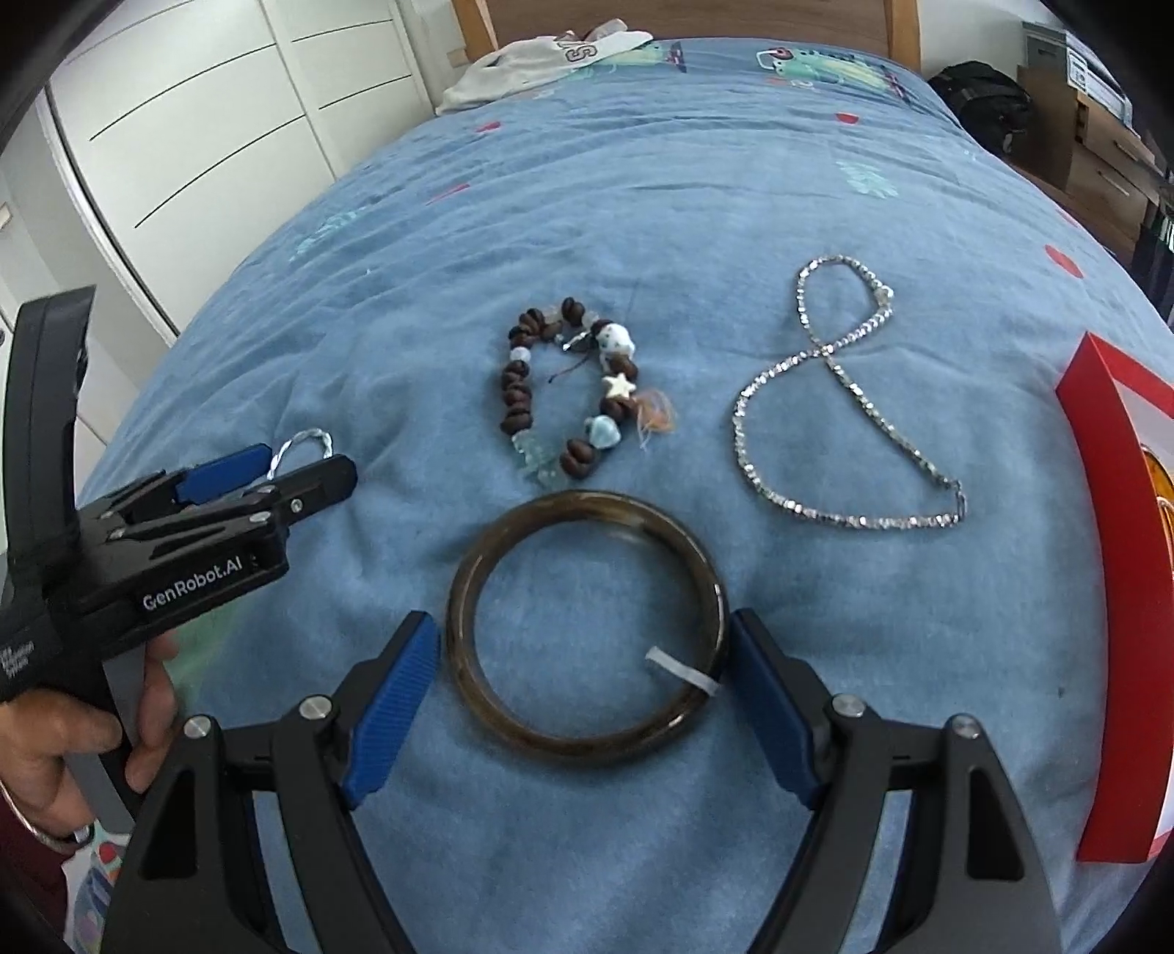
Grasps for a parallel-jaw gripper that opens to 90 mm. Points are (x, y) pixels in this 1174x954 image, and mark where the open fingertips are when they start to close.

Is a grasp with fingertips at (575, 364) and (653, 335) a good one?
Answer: Yes

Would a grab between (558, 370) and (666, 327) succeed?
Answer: Yes

